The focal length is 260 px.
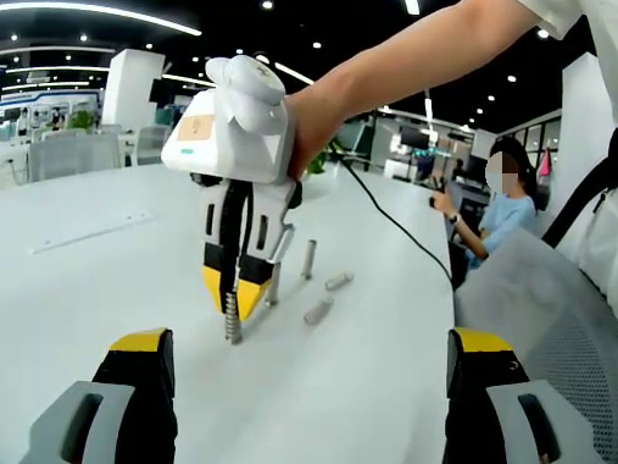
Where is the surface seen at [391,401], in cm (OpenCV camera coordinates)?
(7.6, 15.5, 19.2)

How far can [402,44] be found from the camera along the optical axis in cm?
17.6

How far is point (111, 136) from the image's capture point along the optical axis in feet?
2.646

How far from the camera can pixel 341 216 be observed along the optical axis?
69.9 centimetres

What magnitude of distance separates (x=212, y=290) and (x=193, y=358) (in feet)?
0.229

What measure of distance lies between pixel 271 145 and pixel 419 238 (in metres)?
0.592

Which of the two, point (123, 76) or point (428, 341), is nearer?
point (428, 341)

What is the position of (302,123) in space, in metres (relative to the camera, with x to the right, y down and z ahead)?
(-0.004, -0.081, 0.183)

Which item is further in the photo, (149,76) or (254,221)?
(149,76)

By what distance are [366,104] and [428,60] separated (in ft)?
0.249

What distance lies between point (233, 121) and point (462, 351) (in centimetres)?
14.6

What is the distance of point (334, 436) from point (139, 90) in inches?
241.88

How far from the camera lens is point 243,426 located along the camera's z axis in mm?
151

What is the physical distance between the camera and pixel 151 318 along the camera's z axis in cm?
23.1

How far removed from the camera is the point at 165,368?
76 mm

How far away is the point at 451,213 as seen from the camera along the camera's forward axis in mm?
1009

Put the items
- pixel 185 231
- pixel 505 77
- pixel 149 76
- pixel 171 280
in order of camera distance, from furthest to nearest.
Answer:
pixel 149 76 > pixel 505 77 > pixel 185 231 > pixel 171 280

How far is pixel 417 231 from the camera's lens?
2.295 feet

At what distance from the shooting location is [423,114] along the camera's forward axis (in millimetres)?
5367

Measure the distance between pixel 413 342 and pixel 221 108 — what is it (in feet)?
0.994

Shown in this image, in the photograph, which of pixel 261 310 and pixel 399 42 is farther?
pixel 261 310

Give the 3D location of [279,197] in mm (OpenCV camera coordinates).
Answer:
(-21, -25, 181)

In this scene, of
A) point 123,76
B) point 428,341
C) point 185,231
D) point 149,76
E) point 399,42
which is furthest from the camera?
point 149,76
